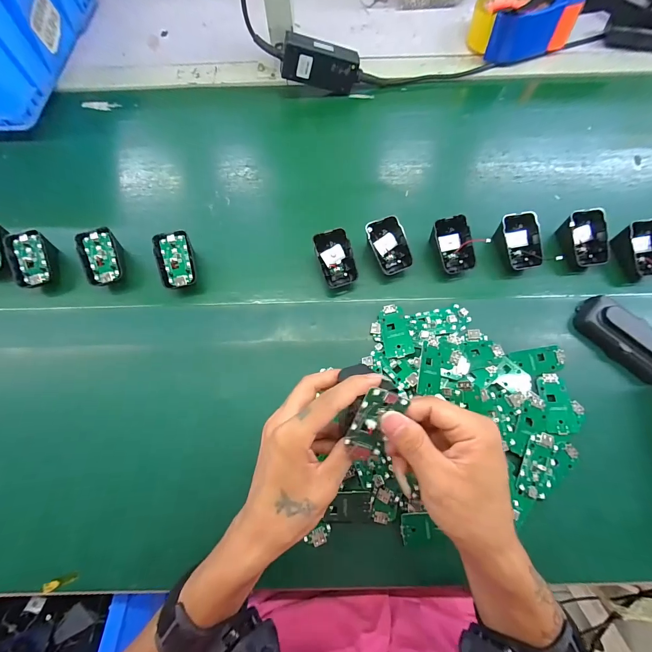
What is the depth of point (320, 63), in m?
0.48
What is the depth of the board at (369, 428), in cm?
23.9
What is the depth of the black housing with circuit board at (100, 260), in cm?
40.8
